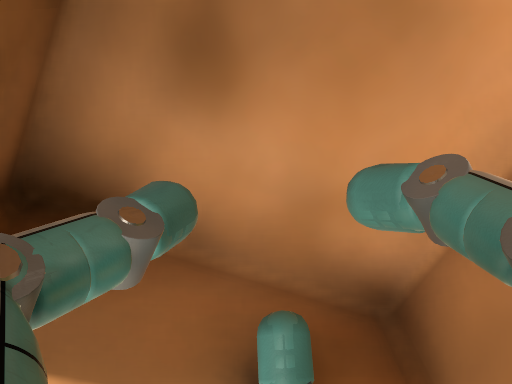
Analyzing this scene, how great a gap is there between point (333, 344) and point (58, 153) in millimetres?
140

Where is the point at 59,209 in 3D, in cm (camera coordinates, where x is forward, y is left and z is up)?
(17.6, 8.0, -0.7)

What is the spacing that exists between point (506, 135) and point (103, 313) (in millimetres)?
176

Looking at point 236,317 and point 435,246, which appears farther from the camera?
point 435,246

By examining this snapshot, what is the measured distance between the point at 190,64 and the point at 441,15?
92 millimetres

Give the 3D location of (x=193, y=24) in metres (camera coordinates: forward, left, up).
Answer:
(0.147, 0.021, 0.057)

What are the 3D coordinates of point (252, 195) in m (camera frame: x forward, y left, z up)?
(0.185, 0.002, -0.002)

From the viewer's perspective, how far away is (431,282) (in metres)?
0.210

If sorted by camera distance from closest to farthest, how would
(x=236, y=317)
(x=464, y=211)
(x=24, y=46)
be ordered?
1. (x=464, y=211)
2. (x=24, y=46)
3. (x=236, y=317)

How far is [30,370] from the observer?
0.202 feet

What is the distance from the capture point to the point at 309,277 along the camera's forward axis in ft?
0.699

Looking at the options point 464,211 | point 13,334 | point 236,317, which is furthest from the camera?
point 236,317

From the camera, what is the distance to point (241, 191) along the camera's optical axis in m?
0.183

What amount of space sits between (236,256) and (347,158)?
0.068m

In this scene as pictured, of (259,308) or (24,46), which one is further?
(259,308)

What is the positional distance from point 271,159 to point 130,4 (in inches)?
3.00

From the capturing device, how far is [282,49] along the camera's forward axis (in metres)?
0.155

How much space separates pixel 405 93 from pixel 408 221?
80 millimetres

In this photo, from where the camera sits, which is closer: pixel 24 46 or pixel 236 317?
pixel 24 46

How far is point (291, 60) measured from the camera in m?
0.158

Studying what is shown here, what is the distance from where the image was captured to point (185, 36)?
14.9 cm

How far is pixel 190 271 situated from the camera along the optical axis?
0.187 meters

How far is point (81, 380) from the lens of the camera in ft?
0.408
